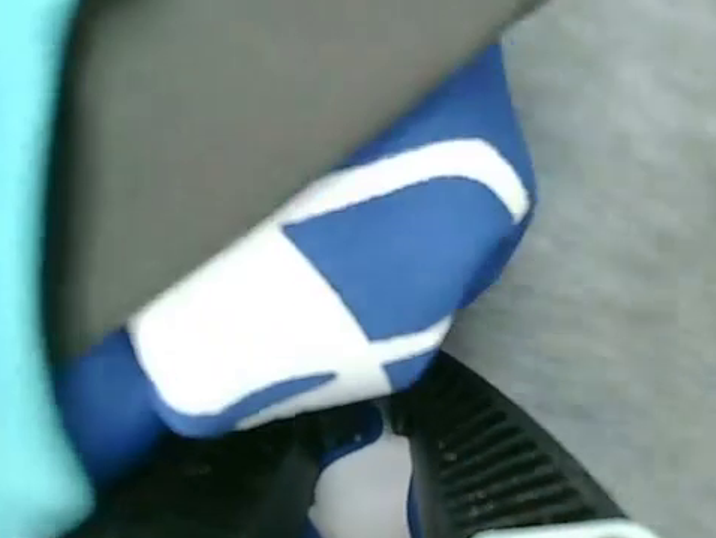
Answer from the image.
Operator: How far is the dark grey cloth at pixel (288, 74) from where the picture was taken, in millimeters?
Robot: around 73 millimeters
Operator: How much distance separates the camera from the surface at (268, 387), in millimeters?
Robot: around 80 millimeters
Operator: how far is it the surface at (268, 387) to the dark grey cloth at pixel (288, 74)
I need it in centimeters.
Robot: around 3.6 centimeters
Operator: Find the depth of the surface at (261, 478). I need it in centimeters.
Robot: around 9.0 centimeters
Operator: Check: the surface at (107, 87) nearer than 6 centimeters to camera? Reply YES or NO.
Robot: NO
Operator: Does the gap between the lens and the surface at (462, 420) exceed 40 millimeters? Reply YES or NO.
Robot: YES
